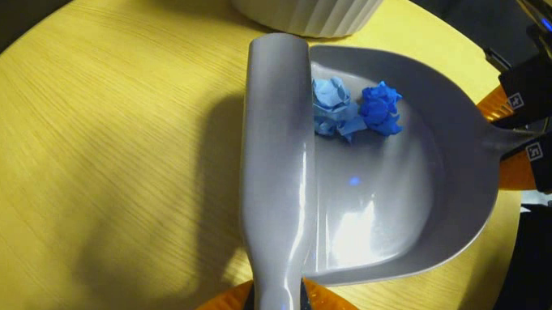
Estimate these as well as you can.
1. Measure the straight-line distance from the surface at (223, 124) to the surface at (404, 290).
23.0 centimeters
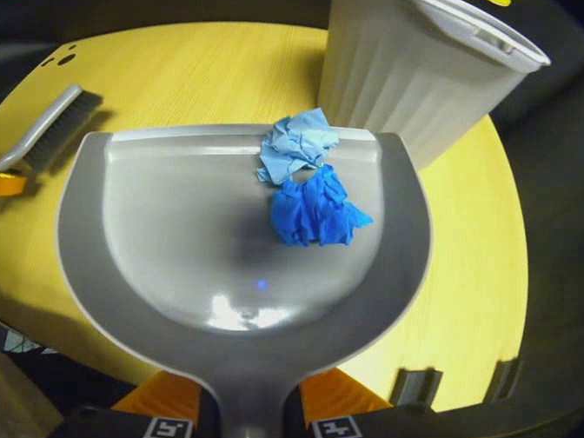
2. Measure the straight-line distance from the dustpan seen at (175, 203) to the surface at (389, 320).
13.8 centimeters
